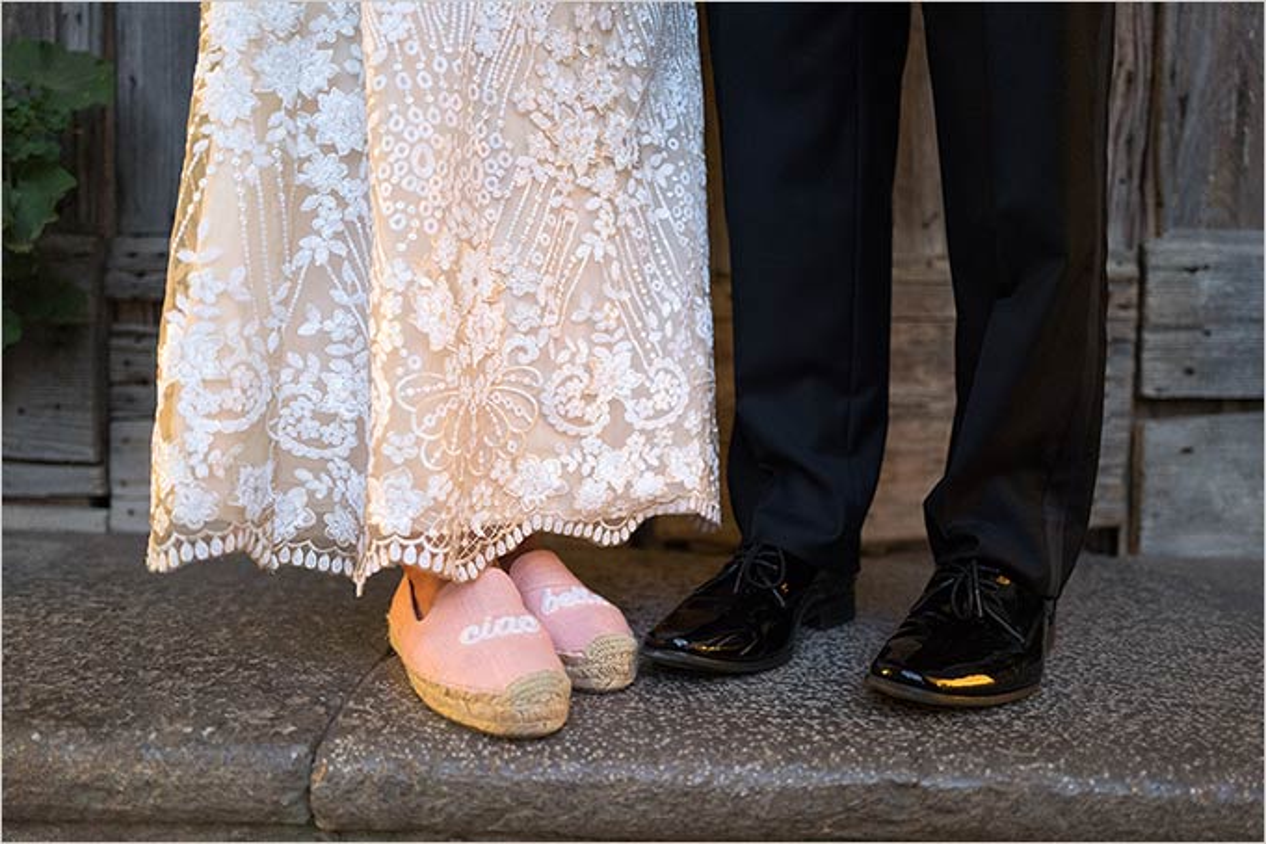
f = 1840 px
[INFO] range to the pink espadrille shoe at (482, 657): 1.84 meters
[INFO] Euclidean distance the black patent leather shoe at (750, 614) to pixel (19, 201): 1.15 meters
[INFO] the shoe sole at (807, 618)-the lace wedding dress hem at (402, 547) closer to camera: The lace wedding dress hem
